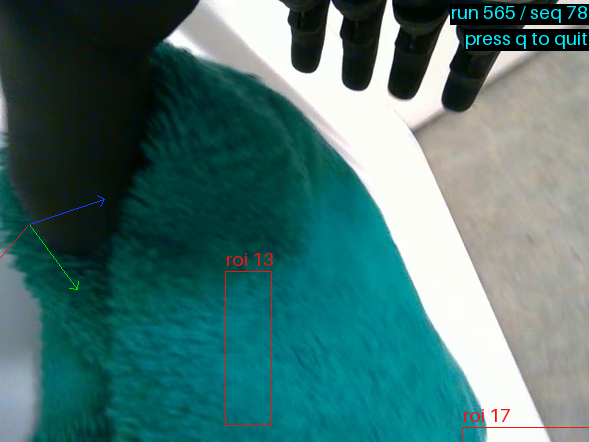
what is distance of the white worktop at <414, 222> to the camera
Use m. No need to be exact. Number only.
0.46

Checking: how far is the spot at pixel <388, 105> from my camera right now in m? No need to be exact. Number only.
0.78

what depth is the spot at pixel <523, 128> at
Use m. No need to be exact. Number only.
0.69

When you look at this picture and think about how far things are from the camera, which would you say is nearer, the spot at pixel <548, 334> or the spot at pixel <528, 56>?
spot at pixel <548, 334>

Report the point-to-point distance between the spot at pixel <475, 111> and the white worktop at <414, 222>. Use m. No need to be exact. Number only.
0.46

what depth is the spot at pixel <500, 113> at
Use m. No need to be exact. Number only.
0.73

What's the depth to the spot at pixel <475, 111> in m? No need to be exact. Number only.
0.77

